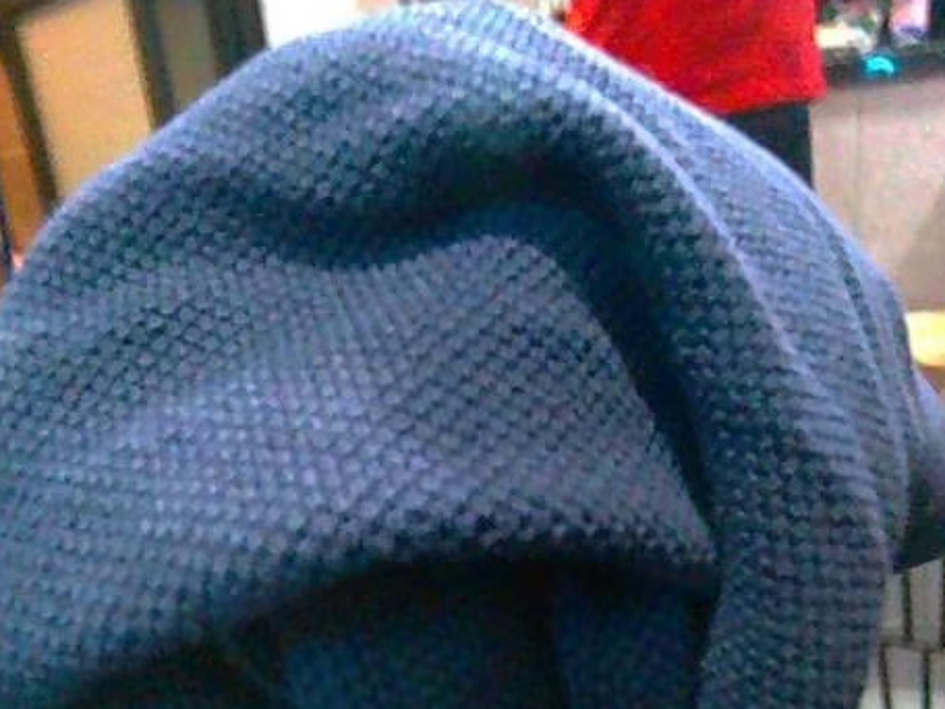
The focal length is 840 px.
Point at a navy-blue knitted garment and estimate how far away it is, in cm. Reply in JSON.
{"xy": [444, 440], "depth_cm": 5.6}
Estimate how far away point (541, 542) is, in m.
0.055
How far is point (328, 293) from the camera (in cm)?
6.1
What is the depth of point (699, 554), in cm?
5.9
